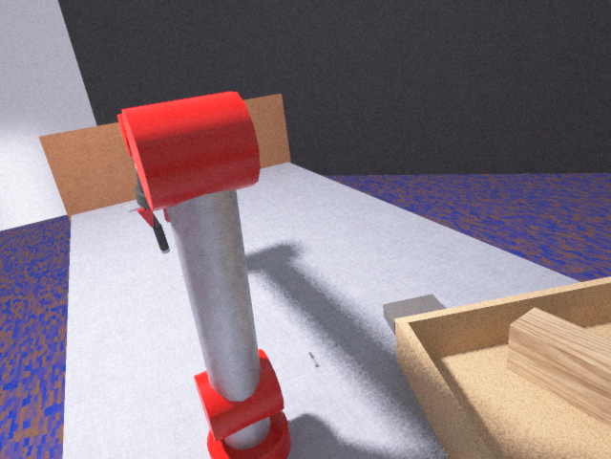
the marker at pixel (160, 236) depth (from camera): 0.883m
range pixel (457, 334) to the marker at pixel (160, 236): 0.601m
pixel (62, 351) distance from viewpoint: 2.148m
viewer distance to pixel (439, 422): 0.493m
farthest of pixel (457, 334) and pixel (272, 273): pixel (272, 273)
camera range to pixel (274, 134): 1.752m
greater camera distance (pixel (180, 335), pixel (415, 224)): pixel (415, 224)
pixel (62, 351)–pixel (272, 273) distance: 1.756m
